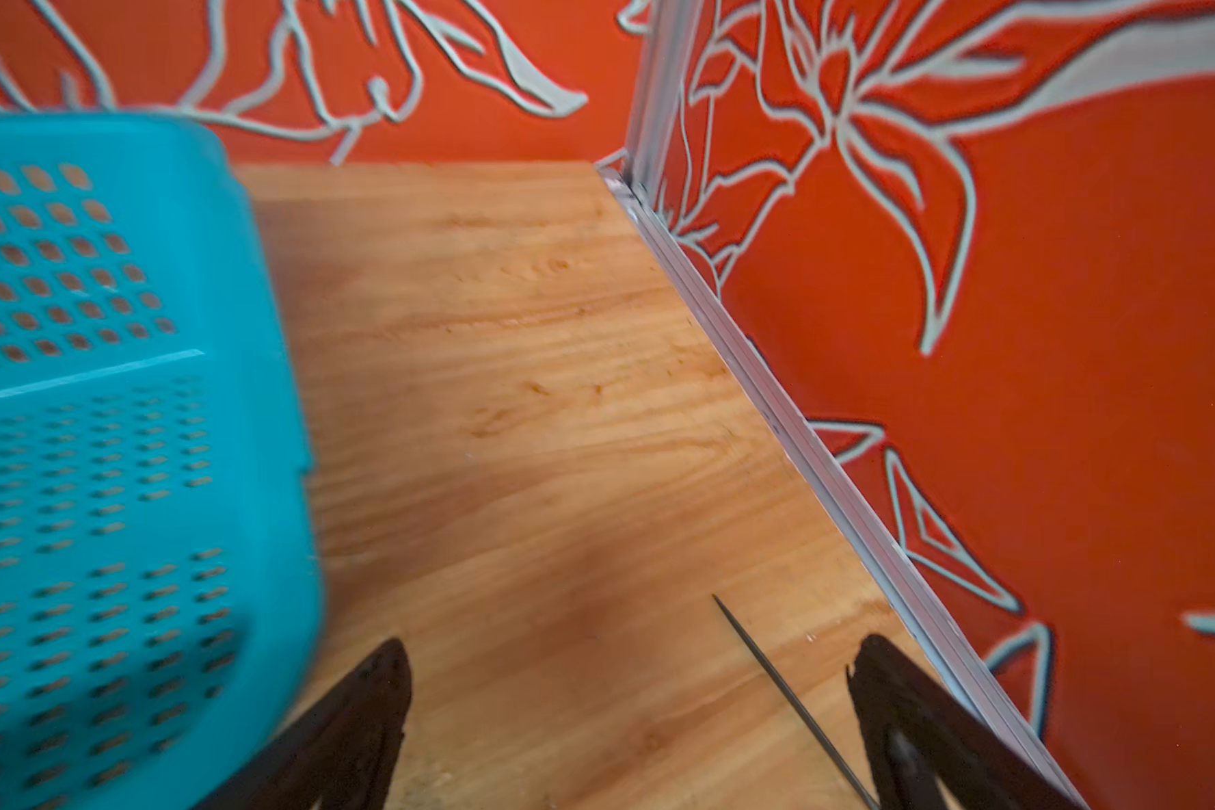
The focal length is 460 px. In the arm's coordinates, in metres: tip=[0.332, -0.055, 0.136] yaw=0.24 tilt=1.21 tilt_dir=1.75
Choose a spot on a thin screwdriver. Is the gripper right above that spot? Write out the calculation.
Thin screwdriver: at (797, 705)
Going straight down, the gripper lands at: (580, 747)
Error right in the image ≈ 0.097 m
Error up in the image ≈ 0.015 m
Image right, in the arm's axes = (cos(yaw), sin(yaw)) = (cos(0.24), sin(0.24)) = (0.971, 0.238)
Image up, in the arm's axes = (-sin(yaw), cos(yaw)) = (-0.238, 0.971)
Move = error right × image right + error up × image up = 0.097 × (0.971, 0.238) + 0.015 × (-0.238, 0.971) = (0.091, 0.038) m
Target = tip + move = (0.332, -0.055) + (0.091, 0.038) = (0.423, -0.017) m
Length of the move = √(0.091² + 0.038²) = 0.099 m
Lined up (within 0.02 m)? 0.099 ≥ 0.02, so no
